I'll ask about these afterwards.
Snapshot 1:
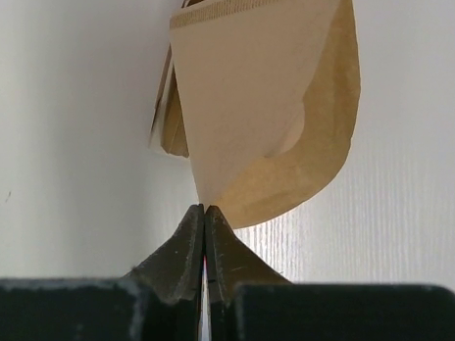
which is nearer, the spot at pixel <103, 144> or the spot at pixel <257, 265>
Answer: The spot at pixel <257, 265>.
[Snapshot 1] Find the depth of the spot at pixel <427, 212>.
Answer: About 336mm.
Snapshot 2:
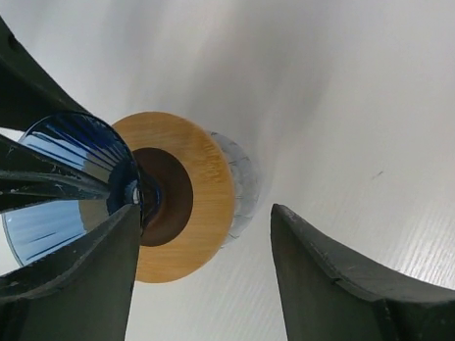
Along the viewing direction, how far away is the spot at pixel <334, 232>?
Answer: About 327mm.
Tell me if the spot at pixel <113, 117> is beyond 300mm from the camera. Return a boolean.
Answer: True
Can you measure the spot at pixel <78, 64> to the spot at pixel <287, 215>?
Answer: About 366mm.
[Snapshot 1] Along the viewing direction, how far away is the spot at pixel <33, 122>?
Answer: About 308mm.
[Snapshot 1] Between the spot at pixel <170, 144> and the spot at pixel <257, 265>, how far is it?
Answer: About 234mm.
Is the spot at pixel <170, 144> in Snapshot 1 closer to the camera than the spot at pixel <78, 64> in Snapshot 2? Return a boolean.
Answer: True
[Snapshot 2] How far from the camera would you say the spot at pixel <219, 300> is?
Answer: About 357mm.
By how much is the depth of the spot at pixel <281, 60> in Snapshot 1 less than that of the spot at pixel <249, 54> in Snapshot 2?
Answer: 206mm.
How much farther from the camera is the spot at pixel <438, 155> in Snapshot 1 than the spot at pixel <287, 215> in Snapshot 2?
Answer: 204mm.
